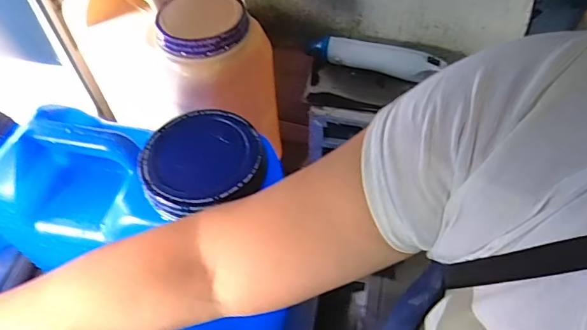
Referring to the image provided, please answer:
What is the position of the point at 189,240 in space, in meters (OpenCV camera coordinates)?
(-0.073, 0.053, 0.329)

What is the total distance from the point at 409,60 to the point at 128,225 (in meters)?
0.484

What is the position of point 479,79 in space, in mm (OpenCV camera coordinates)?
(96, -44, 243)

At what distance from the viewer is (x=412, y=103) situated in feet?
0.895

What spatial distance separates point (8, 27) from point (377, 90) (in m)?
0.851

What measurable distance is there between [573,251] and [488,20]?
1.902 ft

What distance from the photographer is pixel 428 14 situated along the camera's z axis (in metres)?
0.737

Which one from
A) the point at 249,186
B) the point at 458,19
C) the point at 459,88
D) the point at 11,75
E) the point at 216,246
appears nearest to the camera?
the point at 459,88

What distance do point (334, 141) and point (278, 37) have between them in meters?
0.196

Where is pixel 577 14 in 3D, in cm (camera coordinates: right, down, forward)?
(112.5, -59.3, 185.5)

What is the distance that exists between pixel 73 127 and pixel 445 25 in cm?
55.4

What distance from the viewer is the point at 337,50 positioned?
2.444ft

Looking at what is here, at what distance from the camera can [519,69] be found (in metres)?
0.234

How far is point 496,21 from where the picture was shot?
70.7 cm

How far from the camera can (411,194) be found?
0.861 feet

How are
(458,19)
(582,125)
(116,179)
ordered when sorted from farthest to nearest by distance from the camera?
(458,19)
(116,179)
(582,125)

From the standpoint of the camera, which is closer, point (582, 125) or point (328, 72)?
point (582, 125)

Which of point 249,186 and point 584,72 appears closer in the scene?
point 584,72

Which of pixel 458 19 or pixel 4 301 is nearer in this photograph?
pixel 4 301

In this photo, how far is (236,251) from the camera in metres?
0.317

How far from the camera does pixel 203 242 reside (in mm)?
330

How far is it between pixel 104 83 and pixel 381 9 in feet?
1.548

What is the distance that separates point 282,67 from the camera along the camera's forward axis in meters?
0.881
